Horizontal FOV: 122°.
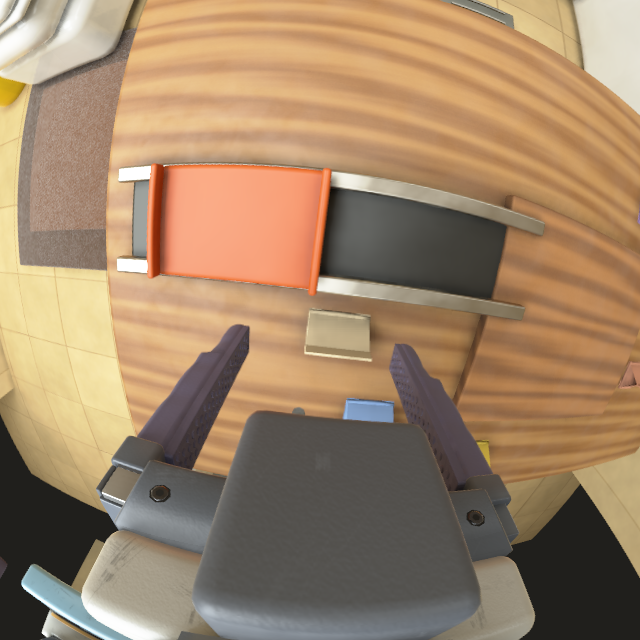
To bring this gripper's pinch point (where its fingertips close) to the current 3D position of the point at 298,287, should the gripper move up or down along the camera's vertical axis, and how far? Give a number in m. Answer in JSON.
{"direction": "up", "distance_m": 0.043}

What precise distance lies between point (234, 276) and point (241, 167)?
9.2 centimetres

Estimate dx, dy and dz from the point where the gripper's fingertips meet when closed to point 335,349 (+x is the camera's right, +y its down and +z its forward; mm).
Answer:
(13, 10, 97)

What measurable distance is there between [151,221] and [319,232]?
141 millimetres

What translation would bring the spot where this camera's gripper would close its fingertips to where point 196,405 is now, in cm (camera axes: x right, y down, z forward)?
(-4.2, 1.3, -7.4)

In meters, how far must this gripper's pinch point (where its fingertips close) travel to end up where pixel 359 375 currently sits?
0.161

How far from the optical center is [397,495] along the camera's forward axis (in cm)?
3.4

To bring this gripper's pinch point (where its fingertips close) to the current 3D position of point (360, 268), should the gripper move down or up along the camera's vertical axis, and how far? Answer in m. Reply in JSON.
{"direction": "up", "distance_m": 0.062}

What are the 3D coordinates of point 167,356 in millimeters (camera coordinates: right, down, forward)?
(-175, 42, 315)

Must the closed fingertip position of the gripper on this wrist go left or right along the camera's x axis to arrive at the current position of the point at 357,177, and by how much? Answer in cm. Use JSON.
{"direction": "right", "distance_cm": 3.0}

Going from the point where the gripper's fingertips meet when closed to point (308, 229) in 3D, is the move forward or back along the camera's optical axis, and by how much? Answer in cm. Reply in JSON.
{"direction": "forward", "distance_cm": 6.5}

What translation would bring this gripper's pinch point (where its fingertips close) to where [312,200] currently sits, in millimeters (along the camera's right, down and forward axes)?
(-7, -110, 57)

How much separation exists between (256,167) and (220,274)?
0.095 metres

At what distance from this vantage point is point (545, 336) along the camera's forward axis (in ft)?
0.921

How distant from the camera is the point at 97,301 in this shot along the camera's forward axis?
3.458 feet

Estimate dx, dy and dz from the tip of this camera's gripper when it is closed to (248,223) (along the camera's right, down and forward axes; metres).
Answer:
(-0.059, -0.094, 0.064)

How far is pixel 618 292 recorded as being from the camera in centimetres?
25.7

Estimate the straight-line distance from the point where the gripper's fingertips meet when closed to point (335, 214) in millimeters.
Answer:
134

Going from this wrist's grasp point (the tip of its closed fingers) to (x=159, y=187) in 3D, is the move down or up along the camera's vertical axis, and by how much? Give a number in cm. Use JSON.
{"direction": "up", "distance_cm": 12.7}

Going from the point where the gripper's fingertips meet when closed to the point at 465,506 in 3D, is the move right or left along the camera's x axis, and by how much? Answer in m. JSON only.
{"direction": "right", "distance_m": 0.032}
